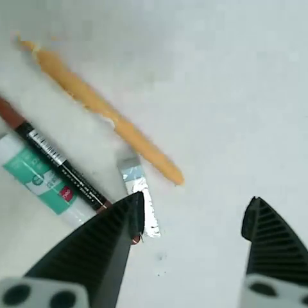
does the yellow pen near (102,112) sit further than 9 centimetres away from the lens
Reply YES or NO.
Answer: YES
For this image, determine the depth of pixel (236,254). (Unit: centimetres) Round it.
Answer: 26 centimetres
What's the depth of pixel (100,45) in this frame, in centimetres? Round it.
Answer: 19 centimetres
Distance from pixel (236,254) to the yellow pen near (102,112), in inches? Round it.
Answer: 7 inches
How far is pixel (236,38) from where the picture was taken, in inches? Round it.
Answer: 8 inches
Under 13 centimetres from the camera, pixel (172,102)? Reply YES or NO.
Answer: NO
